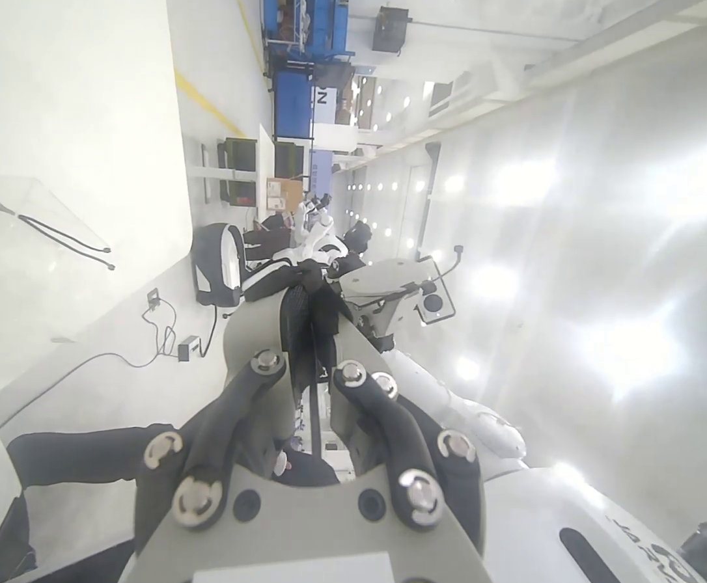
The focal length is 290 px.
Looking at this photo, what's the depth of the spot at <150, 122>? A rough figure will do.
Around 39cm.

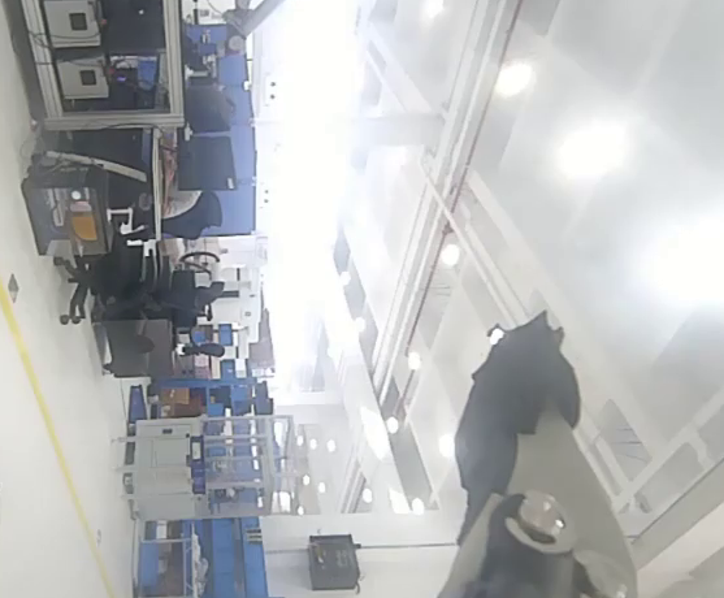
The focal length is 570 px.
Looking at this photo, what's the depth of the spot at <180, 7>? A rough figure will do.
Around 286cm.

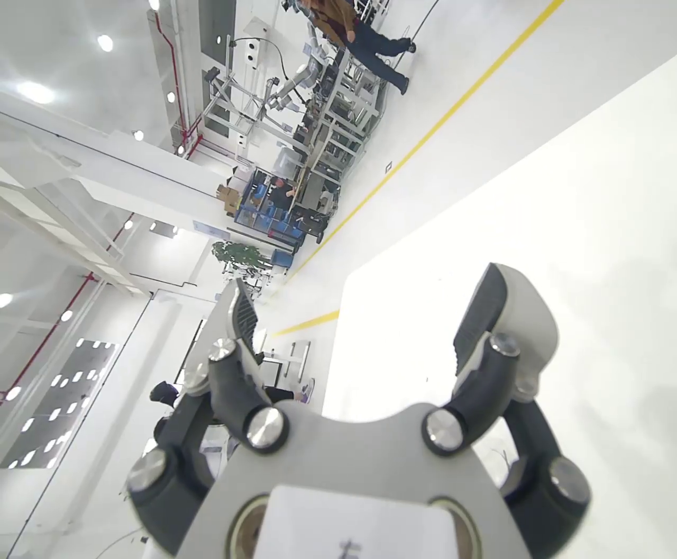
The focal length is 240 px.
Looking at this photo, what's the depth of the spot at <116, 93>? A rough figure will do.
Around 422cm.

